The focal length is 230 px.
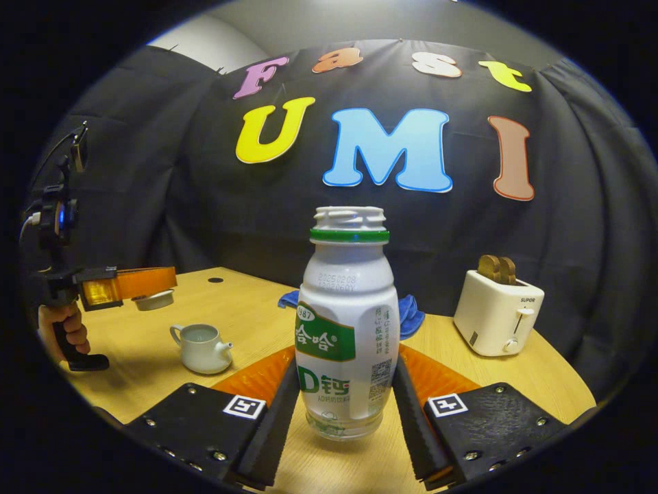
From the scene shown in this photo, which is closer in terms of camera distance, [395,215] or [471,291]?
[471,291]

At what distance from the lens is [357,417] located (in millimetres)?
91

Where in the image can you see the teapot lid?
(153, 300)

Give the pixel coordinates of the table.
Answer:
[247,322]

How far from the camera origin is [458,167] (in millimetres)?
476

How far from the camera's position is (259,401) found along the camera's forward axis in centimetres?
6.3

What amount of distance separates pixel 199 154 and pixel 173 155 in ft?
0.704

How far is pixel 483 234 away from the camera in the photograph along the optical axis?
1.551ft

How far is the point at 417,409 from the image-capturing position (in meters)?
0.059

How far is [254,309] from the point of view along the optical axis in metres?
0.496

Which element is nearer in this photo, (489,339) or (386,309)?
(386,309)

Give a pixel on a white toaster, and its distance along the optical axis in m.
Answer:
(497,312), 0.285 m

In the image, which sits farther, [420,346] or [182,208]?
[182,208]

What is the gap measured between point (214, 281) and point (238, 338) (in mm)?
420

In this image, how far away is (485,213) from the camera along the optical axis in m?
0.465

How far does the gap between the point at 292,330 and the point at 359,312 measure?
1.240 feet

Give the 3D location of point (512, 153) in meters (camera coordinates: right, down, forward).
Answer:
(0.525, -0.319, 0.408)

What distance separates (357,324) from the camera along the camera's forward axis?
82 mm

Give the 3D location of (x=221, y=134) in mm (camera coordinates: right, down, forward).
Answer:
(-494, -576, 775)

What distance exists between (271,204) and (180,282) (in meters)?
0.452

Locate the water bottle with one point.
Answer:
(347, 322)
